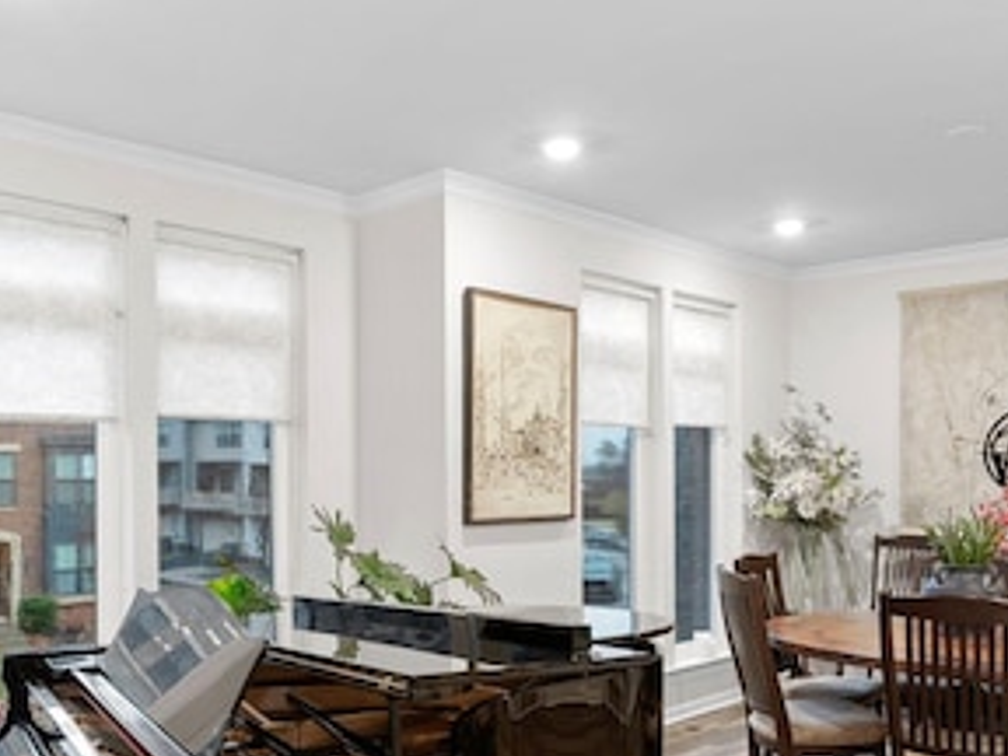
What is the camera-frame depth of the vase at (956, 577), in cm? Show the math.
Edge pixels: (920, 580), (1003, 584)
Physical size parallel to the image plane: about 32.5 cm
Apparent size = sqrt((1003 - 920)^2 + (584 - 580)^2) = 83 px
Focal length: about 1100 px
Depth = focal length * physical size / apparent size = 1100 * 32.5 / 83 = 430.7 cm
